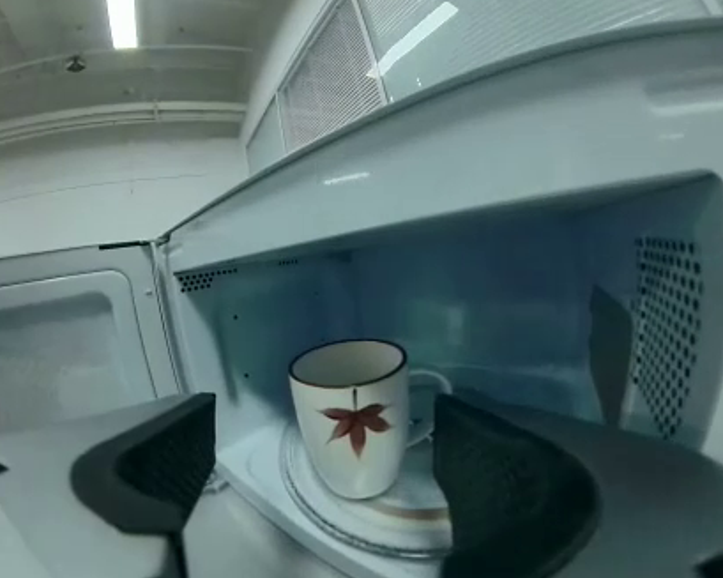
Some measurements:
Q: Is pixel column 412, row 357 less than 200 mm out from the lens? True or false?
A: false
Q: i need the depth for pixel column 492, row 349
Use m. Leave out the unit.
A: 0.310
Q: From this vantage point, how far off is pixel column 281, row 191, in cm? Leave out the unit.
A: 9.7
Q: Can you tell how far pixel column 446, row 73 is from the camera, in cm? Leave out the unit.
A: 74.2
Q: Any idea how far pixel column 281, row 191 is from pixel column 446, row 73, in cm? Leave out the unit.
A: 99.8
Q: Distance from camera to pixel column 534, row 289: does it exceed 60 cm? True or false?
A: false
